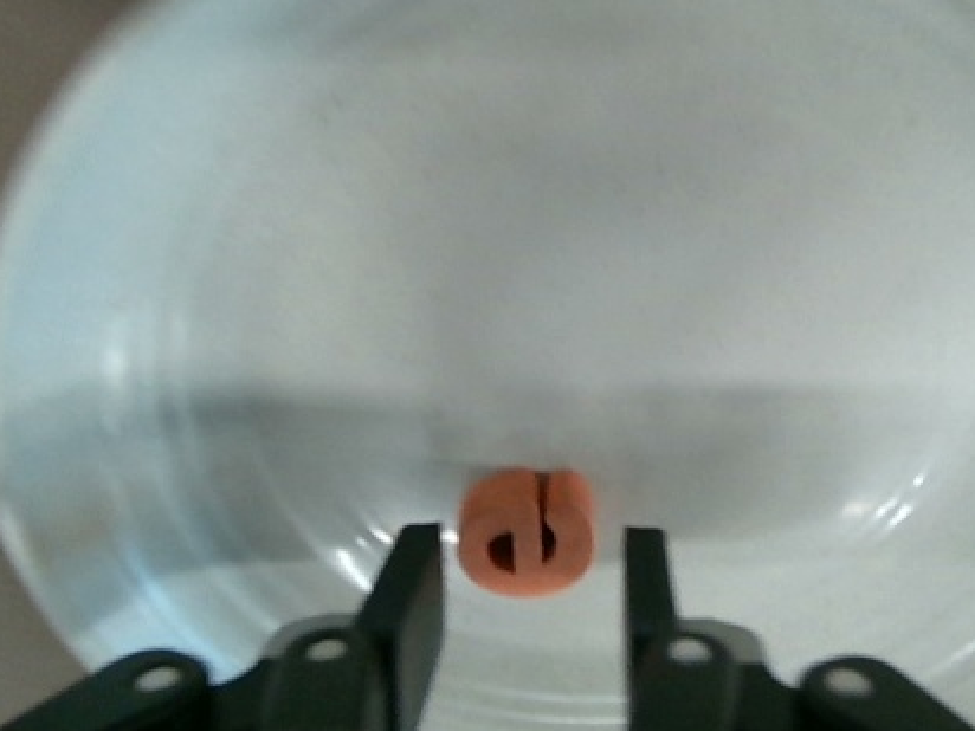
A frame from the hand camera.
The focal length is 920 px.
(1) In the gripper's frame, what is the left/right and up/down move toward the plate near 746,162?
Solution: right: 3.4 cm and up: 7.5 cm
